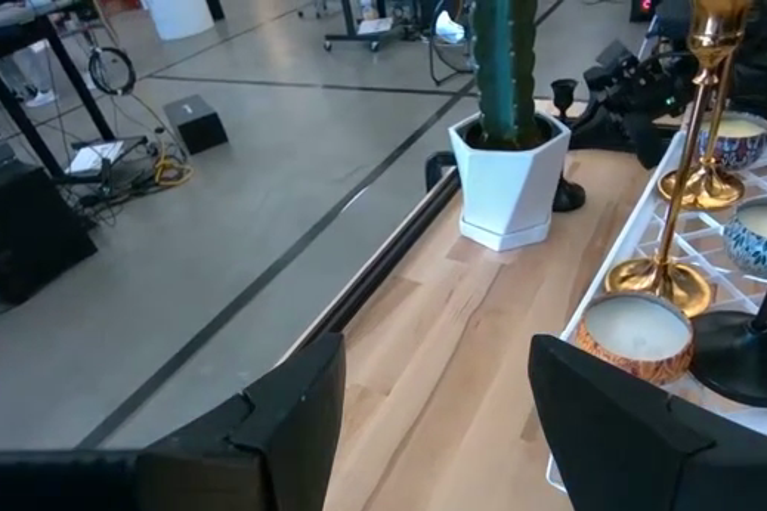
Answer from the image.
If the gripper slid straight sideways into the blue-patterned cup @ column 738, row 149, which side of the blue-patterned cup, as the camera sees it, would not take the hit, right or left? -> right
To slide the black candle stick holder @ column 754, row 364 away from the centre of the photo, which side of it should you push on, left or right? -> left
